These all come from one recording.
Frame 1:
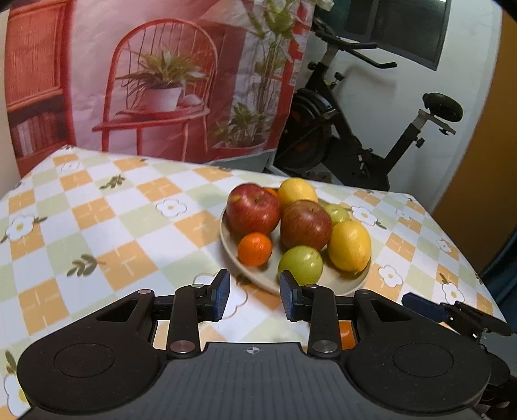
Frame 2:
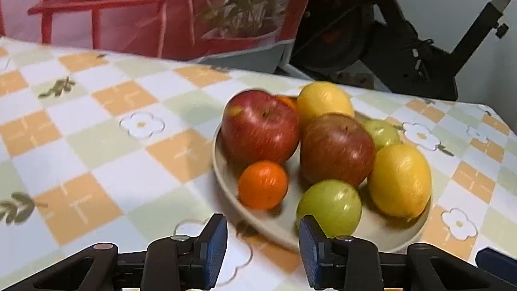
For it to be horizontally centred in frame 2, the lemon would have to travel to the left.
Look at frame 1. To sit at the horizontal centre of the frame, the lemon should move left.
